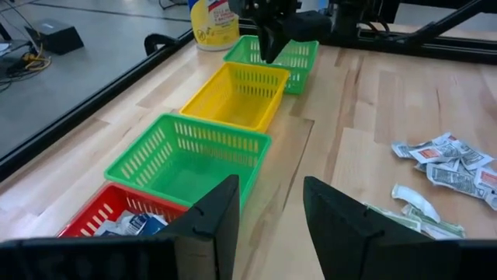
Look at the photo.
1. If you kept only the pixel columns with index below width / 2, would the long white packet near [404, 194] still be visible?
No.
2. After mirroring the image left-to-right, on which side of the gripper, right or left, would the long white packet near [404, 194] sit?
Left.
